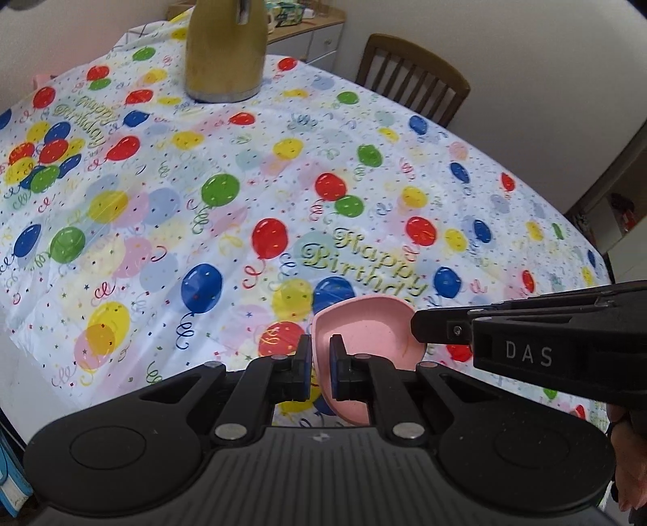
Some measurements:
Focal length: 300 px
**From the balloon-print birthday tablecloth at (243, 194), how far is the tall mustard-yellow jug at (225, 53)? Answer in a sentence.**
The balloon-print birthday tablecloth at (243, 194) and the tall mustard-yellow jug at (225, 53) are 0.250 metres apart.

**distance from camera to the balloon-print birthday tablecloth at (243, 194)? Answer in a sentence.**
The distance between the camera and the balloon-print birthday tablecloth at (243, 194) comes out to 0.336 metres.

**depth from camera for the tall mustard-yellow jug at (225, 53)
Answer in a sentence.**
The tall mustard-yellow jug at (225, 53) appears at a camera distance of 0.358 metres.

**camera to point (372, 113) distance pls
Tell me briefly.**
The camera sees point (372, 113) at a depth of 0.501 metres.

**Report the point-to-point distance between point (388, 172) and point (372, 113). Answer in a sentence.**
A straight line from point (388, 172) to point (372, 113) would be 0.169 metres long.

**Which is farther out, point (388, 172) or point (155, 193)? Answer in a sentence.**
Between point (155, 193) and point (388, 172), the one that lies farther from the camera is point (388, 172).

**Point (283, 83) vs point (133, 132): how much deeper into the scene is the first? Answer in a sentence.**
The difference in camera distance, point (283, 83) minus point (133, 132), is 0.163 metres.

